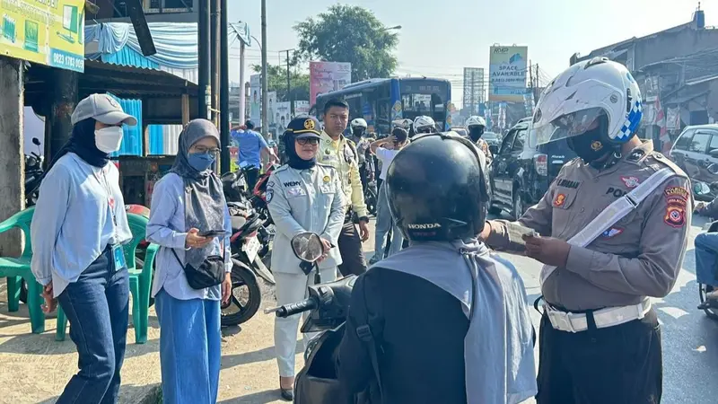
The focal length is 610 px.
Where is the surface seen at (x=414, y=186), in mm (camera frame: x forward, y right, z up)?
(1688, 153, 43)

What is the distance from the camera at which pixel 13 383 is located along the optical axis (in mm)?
3770

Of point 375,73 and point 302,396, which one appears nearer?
point 302,396

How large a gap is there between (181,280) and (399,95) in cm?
1839

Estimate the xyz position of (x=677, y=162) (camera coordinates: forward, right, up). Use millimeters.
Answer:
(13484, 7026, 882)

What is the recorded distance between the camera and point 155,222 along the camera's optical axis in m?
3.25

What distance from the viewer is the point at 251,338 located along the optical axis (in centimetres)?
518

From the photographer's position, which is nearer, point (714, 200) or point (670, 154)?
point (714, 200)

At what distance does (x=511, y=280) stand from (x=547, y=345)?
0.92 meters

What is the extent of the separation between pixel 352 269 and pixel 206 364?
191cm

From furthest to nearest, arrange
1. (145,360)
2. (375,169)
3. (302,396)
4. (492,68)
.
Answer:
(492,68), (375,169), (145,360), (302,396)

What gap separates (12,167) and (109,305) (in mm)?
3319

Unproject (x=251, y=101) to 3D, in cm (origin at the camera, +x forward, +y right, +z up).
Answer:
(3266, -574, 535)

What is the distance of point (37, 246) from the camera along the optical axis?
9.66 feet

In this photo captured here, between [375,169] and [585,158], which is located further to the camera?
[375,169]

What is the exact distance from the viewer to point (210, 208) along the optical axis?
341cm

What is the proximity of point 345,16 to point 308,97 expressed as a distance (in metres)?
8.55

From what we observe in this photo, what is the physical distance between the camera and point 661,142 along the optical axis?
994 inches

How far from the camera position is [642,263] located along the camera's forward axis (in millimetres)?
2188

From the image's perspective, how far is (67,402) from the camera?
2.87 metres

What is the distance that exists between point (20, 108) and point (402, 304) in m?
5.46

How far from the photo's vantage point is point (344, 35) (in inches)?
2191

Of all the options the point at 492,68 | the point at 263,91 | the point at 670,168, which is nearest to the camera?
the point at 670,168
